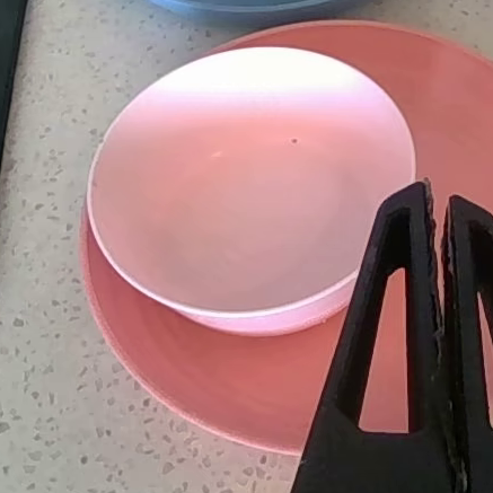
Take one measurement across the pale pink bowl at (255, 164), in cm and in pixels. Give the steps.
Real span ≈ 12.1 cm
Endpoints: (177, 310), (315, 53)
Span in the image = sqrt((315 - 177)^2 + (310 - 53)^2) = 292 px
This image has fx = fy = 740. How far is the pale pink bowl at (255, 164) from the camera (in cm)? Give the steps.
Depth = focal length * real span / span in the image = 740 * 12.1 / 292 = 30.7 cm
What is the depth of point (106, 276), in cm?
29.1
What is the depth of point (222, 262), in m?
0.315
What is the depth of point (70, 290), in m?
0.319
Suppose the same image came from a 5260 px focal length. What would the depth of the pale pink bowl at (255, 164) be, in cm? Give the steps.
Depth = focal length * real span / span in the image = 5260 * 12.1 / 292 = 218.0 cm
